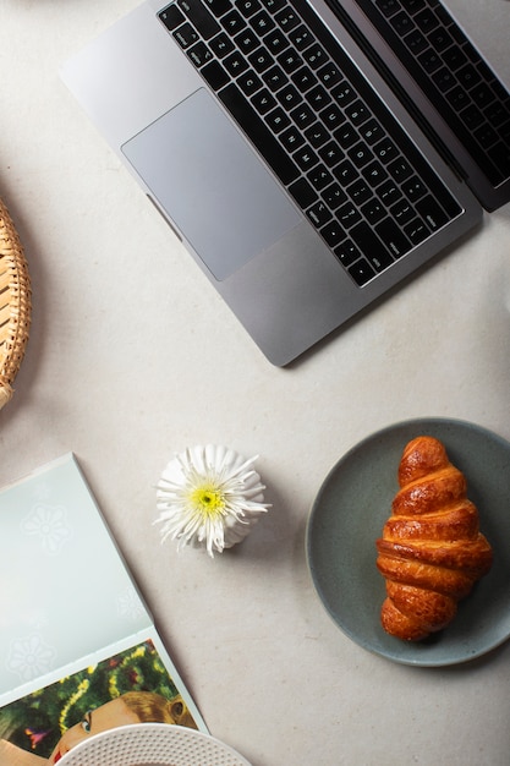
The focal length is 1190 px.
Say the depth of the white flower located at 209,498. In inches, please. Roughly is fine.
36
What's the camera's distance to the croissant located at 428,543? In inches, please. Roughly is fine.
36
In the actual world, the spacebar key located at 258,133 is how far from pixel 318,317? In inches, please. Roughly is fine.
6
